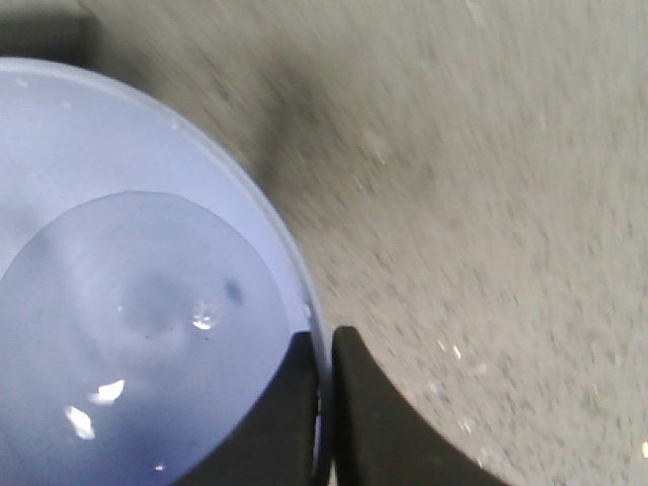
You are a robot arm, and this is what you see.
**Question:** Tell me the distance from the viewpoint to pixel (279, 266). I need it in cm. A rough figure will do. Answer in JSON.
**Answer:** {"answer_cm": 14}

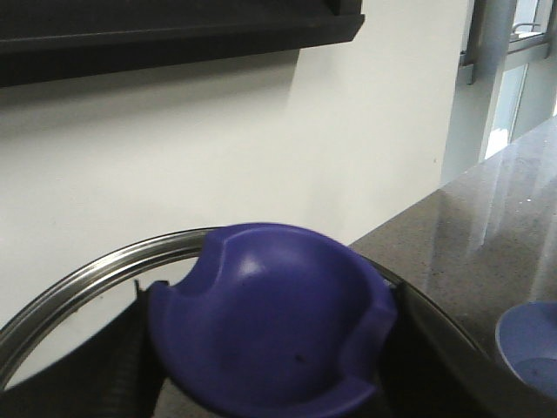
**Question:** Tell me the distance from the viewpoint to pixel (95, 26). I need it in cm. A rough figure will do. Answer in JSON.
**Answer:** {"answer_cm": 23}

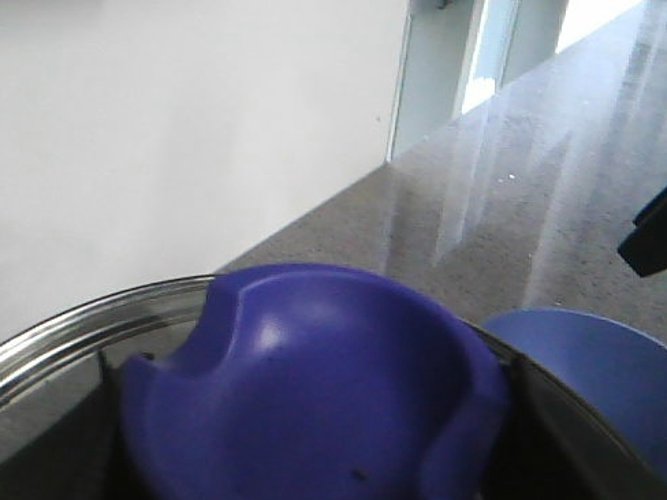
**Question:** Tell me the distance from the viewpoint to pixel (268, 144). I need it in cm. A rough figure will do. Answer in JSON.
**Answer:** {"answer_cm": 57}

